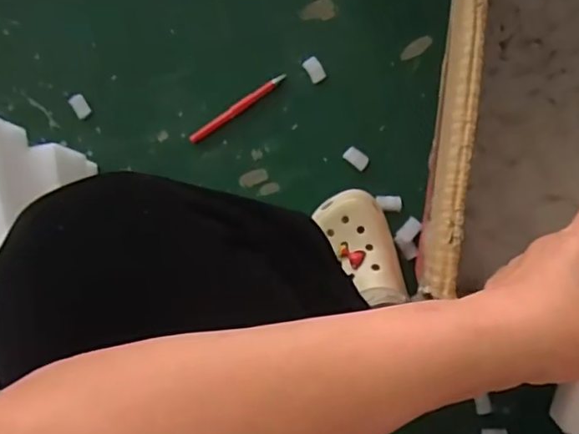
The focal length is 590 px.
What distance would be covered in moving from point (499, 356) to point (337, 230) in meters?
0.379

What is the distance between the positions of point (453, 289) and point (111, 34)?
570 mm

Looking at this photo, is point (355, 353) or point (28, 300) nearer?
point (355, 353)

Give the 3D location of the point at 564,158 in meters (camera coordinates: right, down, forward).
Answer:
(0.253, -0.054, 0.530)

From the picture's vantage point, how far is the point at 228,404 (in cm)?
22.9

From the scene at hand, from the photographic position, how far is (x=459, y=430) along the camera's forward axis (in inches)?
25.56

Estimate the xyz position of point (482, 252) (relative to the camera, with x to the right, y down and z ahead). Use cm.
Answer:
(16.9, 3.1, 50.7)

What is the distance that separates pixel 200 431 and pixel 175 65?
22.95 inches

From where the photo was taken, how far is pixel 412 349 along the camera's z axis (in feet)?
0.855

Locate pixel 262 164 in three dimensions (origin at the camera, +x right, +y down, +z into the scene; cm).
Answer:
(-3.2, -6.4, 71.2)

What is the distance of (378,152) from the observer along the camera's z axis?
2.265 ft

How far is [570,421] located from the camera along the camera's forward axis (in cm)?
31.2

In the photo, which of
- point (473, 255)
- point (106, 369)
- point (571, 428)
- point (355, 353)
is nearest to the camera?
point (106, 369)

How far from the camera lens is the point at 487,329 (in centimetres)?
26.4

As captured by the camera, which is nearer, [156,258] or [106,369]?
[106,369]

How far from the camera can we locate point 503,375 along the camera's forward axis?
0.859 feet

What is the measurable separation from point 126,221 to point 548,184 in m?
0.366

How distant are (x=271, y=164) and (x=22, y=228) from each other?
418 millimetres

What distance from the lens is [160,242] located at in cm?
37.9

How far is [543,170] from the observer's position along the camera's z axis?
1.720 feet

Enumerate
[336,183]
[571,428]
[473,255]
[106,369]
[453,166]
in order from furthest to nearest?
1. [336,183]
2. [473,255]
3. [453,166]
4. [571,428]
5. [106,369]

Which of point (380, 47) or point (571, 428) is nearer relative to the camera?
point (571, 428)

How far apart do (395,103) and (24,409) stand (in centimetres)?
56.0
